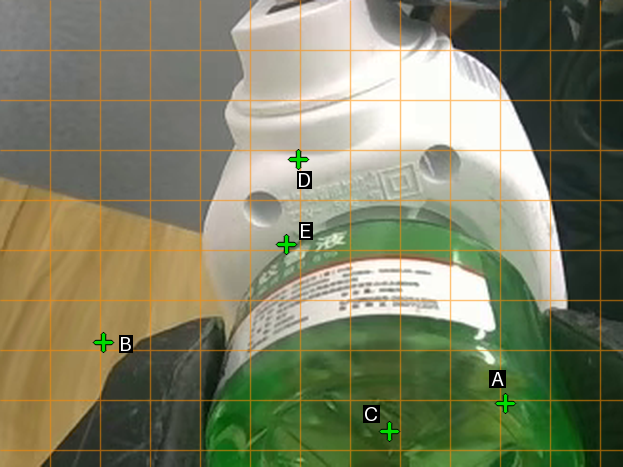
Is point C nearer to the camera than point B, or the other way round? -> Point C.
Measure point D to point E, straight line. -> 1.3 centimeters.
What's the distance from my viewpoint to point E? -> 11.1 centimeters.
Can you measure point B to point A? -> 40.4 centimeters.
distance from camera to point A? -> 7.7 centimeters.
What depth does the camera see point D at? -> 10.8 centimeters.
